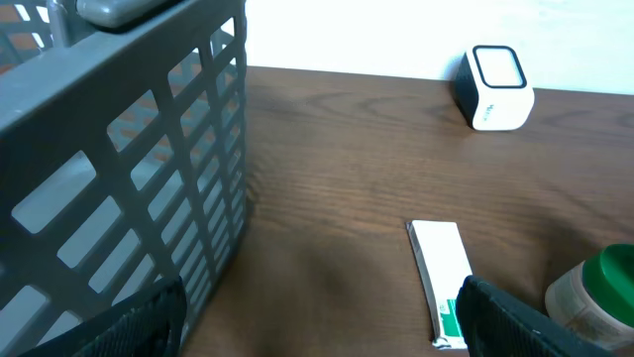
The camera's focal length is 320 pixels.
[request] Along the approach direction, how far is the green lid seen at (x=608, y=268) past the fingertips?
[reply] 128 millimetres.
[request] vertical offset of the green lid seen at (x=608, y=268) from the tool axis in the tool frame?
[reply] You'd move 104 millimetres down.
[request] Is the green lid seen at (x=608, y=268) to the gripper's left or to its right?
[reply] Right, judging by the image.
